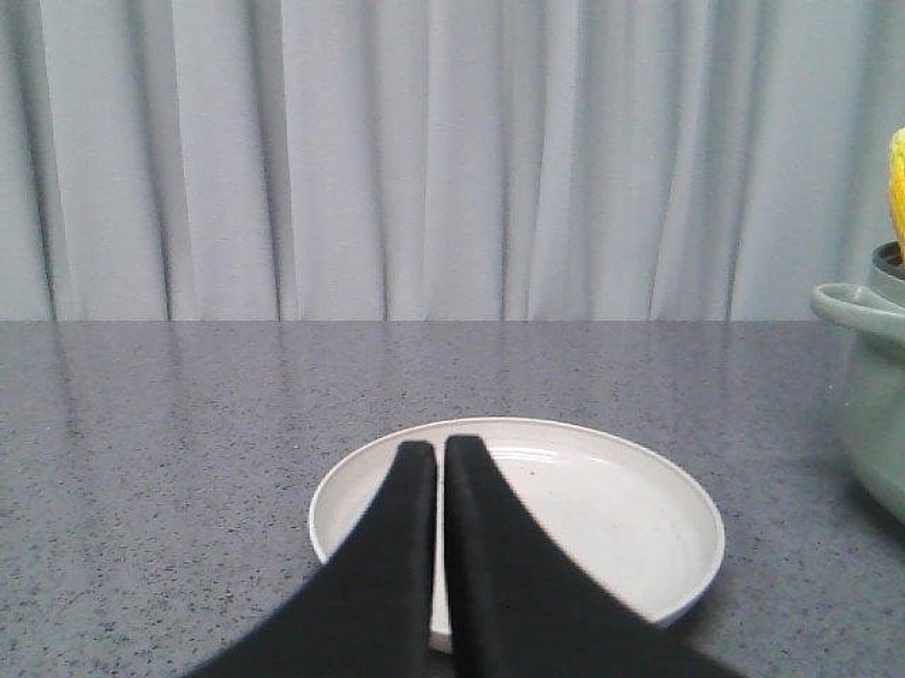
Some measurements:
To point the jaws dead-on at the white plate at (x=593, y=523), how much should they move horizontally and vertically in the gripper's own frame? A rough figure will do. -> Needs 0.08 metres right and 0.16 metres down to point at the white plate at (x=593, y=523).
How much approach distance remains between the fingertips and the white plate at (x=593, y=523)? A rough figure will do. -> About 0.19 metres, forward only.
